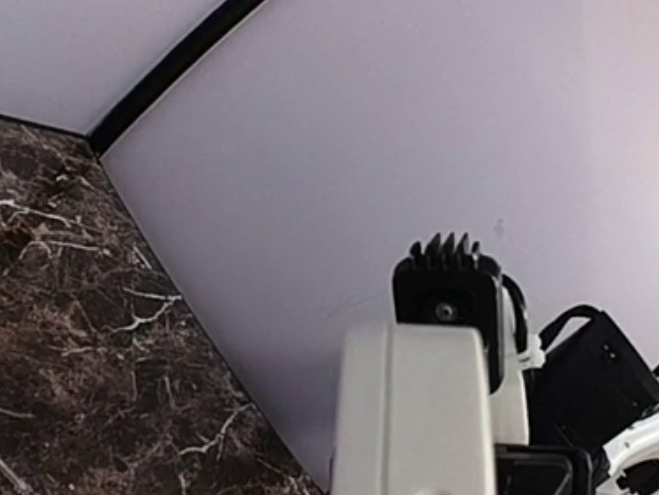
(1) Which is more close to camera, point x=446, y=184 or point x=622, y=369? Answer in JSON.
Solution: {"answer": "point x=622, y=369"}
(2) Give an estimate of the distance between point x=316, y=50 and point x=155, y=404. Give it in cm. Answer in JSON.
Solution: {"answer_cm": 53.5}
(3) What distance is point x=205, y=298 from the camera at? Give it in cm. Answer in JSON.
Solution: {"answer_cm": 89.6}
(4) How far away does point x=339, y=69 sit from the point where this was shot? Give it in cm. Answer in JSON.
Solution: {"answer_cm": 84.0}
